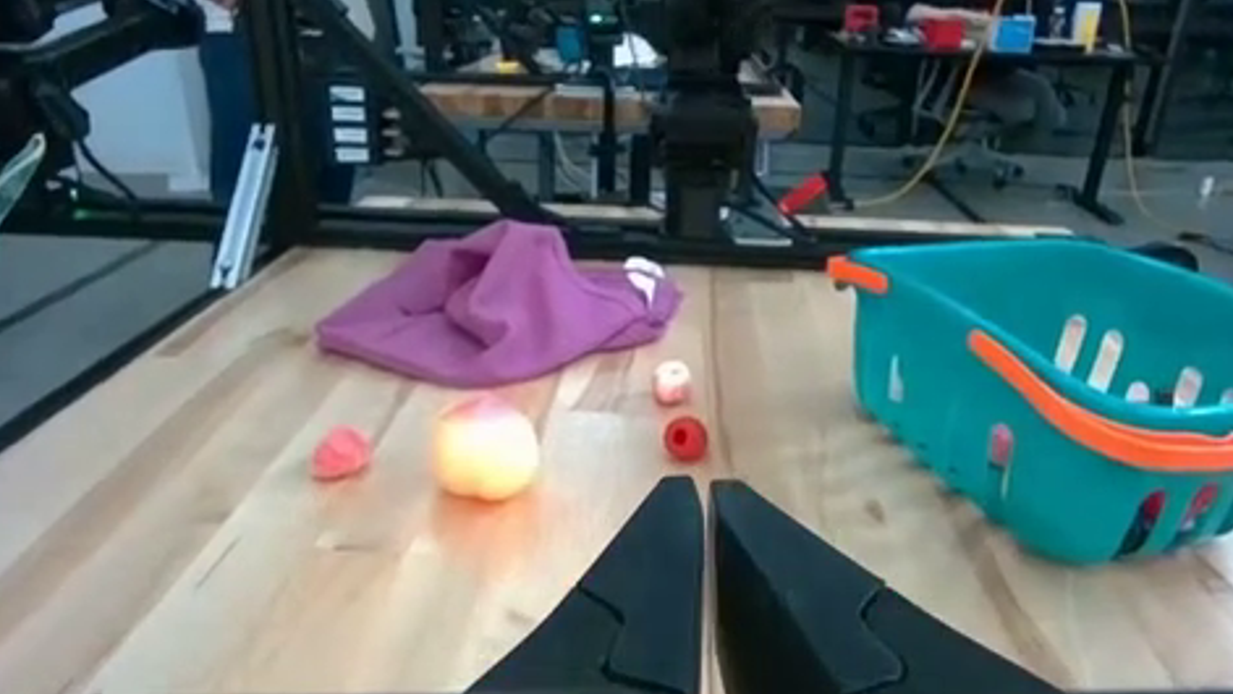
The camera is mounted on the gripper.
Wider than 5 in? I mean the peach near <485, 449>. No
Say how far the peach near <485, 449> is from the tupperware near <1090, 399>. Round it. About 26 cm
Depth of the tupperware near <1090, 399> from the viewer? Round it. About 33 cm
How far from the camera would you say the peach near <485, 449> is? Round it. About 39 cm
